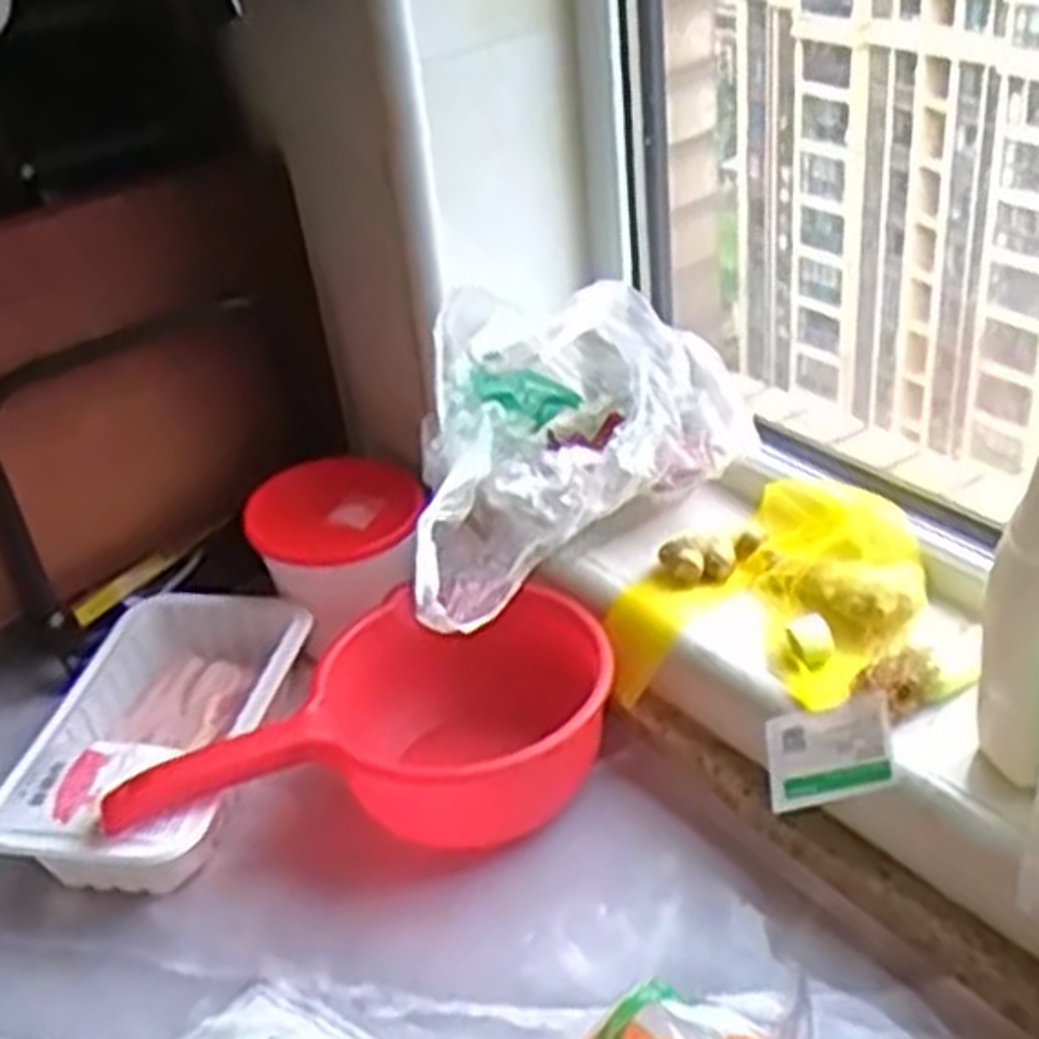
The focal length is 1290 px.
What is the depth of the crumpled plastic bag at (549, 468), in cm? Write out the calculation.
Endpoints: (473, 288), (473, 632)
True span ≈ 20.7 cm
Apparent span = 632 - 288 = 344 px
Depth = focal length · true span / apparent span = 1290 · 20.7 / 344 = 77.6 cm
